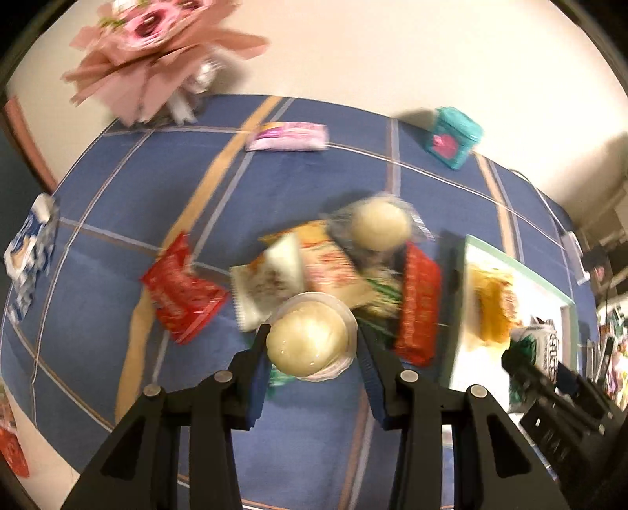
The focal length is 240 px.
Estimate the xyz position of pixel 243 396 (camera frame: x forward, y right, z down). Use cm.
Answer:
(6.9, -2.3, 4.2)

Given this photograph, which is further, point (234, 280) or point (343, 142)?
point (343, 142)

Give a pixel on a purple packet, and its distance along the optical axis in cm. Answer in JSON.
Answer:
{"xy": [288, 137], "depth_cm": 28.1}

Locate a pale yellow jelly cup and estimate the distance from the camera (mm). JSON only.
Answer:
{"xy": [309, 339], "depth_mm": 91}

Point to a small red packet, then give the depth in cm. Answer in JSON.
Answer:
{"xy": [179, 290], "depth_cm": 17.6}

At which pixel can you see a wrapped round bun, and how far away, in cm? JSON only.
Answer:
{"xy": [378, 227], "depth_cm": 22.0}

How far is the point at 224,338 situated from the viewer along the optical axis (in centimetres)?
20.3

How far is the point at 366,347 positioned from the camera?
0.311 ft

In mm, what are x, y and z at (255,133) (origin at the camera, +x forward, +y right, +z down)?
(296, -81, -192)

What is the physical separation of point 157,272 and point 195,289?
42 mm

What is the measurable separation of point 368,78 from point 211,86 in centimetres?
32.2

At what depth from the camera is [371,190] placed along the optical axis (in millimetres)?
290

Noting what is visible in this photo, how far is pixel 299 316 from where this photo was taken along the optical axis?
9.8 centimetres

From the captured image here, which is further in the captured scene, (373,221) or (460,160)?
(460,160)

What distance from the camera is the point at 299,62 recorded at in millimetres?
325

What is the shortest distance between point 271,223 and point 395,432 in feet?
0.818

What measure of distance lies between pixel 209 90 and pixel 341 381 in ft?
1.829

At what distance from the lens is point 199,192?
269 mm

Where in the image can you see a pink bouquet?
(156,51)

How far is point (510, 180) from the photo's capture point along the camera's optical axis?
0.366 m

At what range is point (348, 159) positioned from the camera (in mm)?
311

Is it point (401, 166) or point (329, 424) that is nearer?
point (329, 424)
